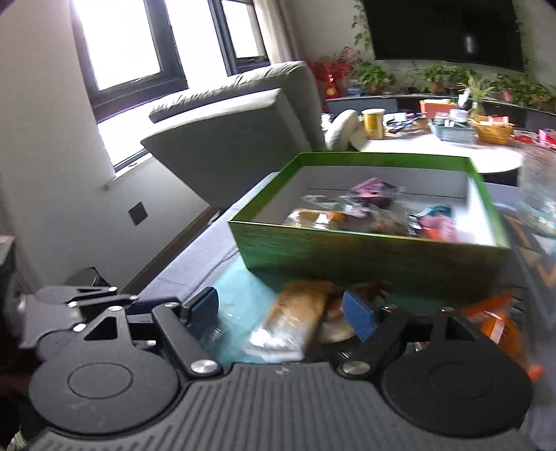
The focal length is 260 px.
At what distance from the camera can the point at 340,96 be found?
2.290m

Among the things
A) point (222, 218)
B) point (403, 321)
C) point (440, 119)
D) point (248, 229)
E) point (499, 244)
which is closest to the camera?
point (403, 321)

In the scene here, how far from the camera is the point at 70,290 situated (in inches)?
7.02

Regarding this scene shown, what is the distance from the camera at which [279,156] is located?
70.8cm

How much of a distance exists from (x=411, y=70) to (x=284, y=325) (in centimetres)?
265.4

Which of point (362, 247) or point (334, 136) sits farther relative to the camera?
point (334, 136)

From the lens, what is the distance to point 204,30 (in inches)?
56.78

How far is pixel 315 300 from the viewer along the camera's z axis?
0.223 meters

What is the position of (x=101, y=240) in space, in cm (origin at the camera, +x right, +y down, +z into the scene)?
(-78.7, 4.3, 94.1)

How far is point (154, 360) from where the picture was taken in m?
0.053

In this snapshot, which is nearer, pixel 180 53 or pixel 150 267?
pixel 150 267

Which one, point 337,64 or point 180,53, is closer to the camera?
point 180,53

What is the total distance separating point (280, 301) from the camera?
232 millimetres

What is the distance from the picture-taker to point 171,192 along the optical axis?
1.298 m

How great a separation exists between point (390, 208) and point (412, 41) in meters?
2.432

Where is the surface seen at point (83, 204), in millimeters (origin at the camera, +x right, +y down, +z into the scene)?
(-827, -109, 849)

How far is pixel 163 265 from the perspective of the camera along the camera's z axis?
1.265 meters

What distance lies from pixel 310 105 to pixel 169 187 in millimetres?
927

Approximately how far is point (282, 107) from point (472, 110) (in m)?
1.003

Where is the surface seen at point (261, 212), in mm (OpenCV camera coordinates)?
(-24, -24, 330)

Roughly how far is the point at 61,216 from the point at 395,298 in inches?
44.47

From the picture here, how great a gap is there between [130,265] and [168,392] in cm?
126.8

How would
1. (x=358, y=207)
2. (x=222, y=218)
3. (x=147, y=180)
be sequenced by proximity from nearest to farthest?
(x=358, y=207), (x=222, y=218), (x=147, y=180)
